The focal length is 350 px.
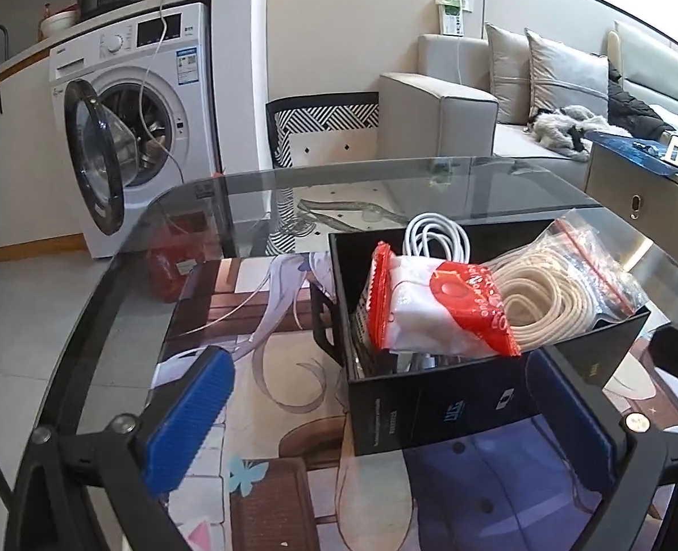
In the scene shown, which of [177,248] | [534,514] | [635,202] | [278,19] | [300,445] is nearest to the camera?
[534,514]

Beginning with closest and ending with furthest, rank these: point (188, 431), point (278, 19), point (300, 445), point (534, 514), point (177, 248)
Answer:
1. point (188, 431)
2. point (534, 514)
3. point (300, 445)
4. point (177, 248)
5. point (278, 19)

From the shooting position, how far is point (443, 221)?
0.741ft

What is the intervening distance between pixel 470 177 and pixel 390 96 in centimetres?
93.8

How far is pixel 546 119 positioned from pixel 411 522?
127.7 centimetres

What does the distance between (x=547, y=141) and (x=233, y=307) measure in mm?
1182

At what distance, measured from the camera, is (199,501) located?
0.15 m

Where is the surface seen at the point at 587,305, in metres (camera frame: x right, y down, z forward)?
(0.129, 0.018, 0.149)

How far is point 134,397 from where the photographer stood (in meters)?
0.21

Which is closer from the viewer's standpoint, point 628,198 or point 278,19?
point 628,198

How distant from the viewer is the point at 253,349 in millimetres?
250

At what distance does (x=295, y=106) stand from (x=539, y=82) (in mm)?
1091

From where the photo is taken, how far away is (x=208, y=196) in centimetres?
49.7

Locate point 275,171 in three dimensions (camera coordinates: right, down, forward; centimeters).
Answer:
(-10.8, -17.2, 56.1)

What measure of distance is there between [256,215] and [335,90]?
1.30m

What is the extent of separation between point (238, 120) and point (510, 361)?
110.0 centimetres

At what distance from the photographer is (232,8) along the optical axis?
31.12 inches

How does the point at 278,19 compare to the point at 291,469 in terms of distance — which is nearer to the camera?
the point at 291,469

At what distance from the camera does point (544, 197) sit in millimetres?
457

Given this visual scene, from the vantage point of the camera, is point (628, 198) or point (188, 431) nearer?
point (188, 431)

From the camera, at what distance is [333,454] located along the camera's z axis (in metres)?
0.18

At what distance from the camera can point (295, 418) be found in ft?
0.66

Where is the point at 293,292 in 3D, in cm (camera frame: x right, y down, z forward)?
(-3.9, 1.5, 30.0)
